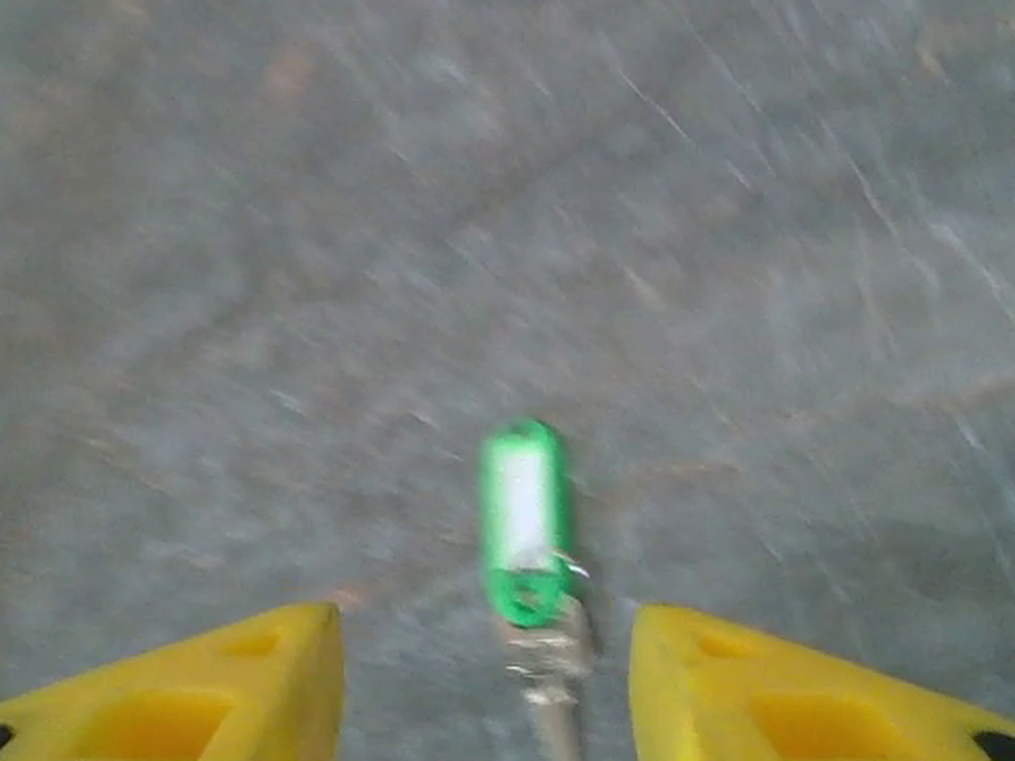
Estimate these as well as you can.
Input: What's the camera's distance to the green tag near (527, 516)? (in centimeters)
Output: About 19.8 centimeters from the camera.
